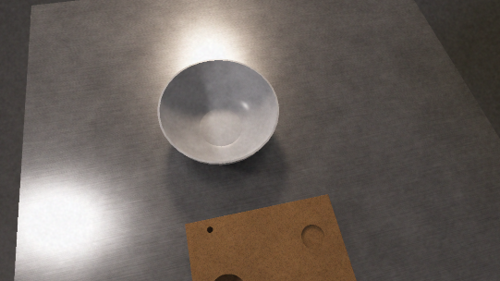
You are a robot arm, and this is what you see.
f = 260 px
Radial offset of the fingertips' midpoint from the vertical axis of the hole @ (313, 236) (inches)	5
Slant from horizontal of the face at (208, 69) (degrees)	72
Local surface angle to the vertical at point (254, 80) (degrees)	19
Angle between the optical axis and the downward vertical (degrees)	26
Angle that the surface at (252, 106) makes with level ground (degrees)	45
